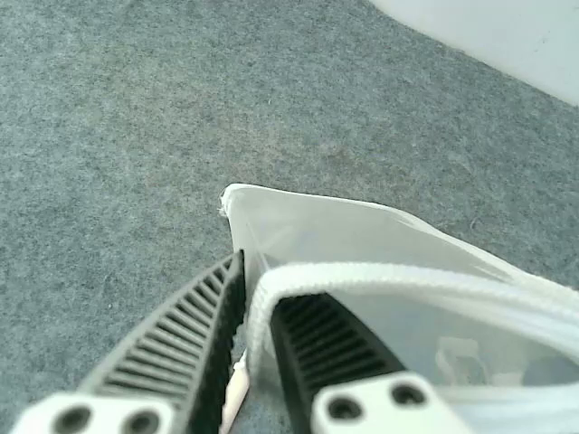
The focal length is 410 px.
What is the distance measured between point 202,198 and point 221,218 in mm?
23

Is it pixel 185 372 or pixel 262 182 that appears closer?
pixel 185 372

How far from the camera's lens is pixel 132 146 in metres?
0.34

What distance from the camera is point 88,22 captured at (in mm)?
378

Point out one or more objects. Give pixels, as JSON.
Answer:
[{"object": "translucent pouch", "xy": [379, 245]}]

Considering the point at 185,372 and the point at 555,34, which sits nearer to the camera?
the point at 185,372

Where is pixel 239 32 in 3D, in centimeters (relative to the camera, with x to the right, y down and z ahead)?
(-5.0, -19.1, 41.5)

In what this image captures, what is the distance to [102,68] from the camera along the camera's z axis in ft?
1.18

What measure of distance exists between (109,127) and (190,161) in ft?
0.23

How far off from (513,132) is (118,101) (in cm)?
37.7

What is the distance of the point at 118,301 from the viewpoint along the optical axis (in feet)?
0.92

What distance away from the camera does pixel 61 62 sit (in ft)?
1.15

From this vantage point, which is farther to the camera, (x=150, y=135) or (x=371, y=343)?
(x=150, y=135)

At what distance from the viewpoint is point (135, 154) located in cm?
33.3

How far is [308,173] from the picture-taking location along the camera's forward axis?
1.179 feet

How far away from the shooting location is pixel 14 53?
346mm

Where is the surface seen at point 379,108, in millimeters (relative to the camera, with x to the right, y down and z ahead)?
(90, -110, 402)

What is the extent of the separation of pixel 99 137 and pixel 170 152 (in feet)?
0.18
